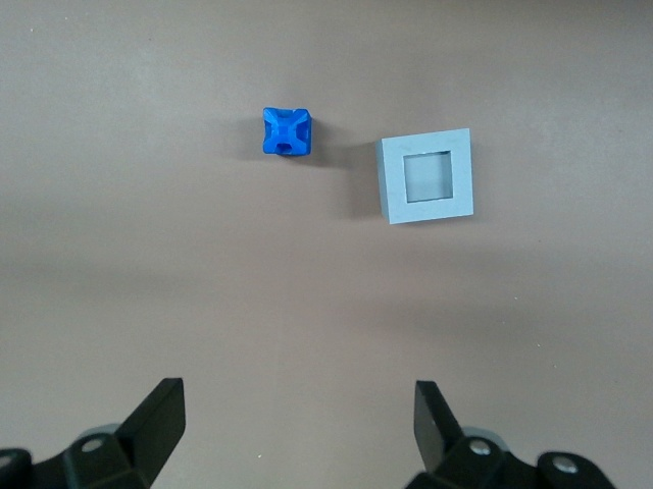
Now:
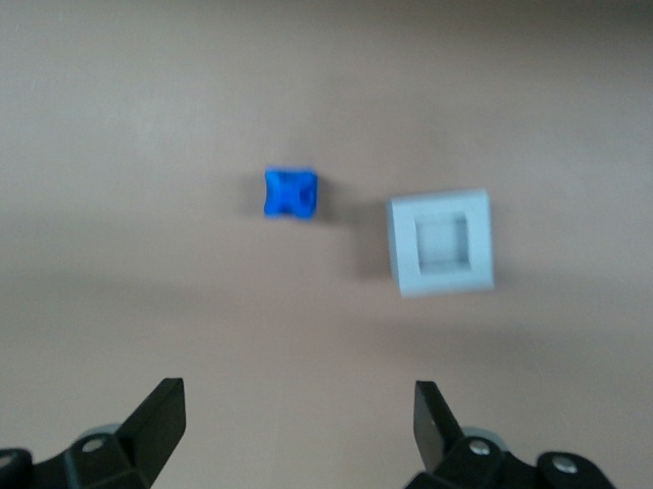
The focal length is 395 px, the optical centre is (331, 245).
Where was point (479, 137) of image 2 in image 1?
[463, 80]
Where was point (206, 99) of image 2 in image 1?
[204, 43]
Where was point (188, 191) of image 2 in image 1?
[189, 134]
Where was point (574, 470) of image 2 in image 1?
on the gripper
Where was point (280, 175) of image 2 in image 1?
[277, 113]
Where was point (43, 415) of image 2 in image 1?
[61, 347]
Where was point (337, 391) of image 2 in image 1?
[332, 320]
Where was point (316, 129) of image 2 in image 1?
[311, 73]
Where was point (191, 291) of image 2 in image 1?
[195, 230]
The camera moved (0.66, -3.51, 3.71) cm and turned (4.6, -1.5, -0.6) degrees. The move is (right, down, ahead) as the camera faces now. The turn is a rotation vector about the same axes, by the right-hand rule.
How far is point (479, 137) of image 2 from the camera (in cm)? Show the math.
Match in image 1: (463, 80)
Lens distortion: small
Without the rotation = (463, 80) rotated by (-4.6, 1.5, 0.6) degrees = (472, 116)
Disparity in y = 116 - 137 = -21 px
Pixels from centre = 116 - 245 = -129 px
Depth = (focal length * move down - pixels from centre * move ahead) / disparity = (395 * (-3.51) - (-129) * 3.71) / (-21) = (-1386.45 - (-478.59)) / (-21) = -907.86 / (-21) = 43.2 cm
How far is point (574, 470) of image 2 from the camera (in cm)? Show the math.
Match in image 1: it moves with the camera, so can't triangulate
Depth by eye ≈ 8.8 cm
